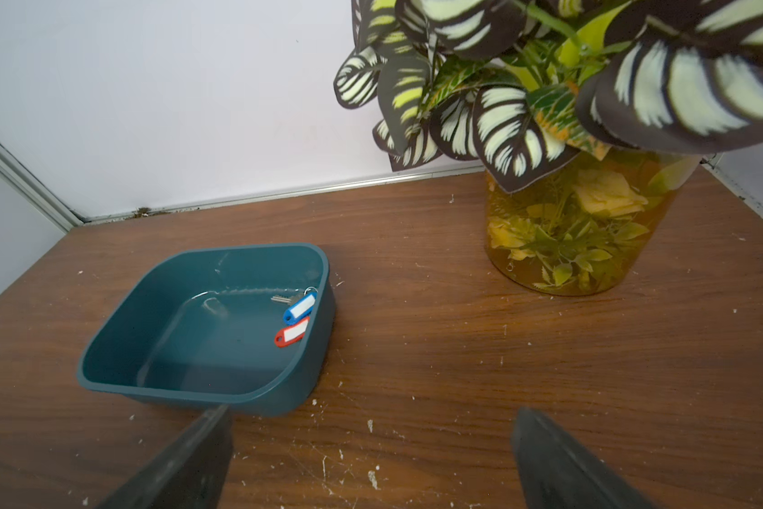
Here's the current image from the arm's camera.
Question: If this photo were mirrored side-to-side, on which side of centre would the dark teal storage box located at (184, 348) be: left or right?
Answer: Right.

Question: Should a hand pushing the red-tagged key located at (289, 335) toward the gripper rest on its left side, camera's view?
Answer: Yes.

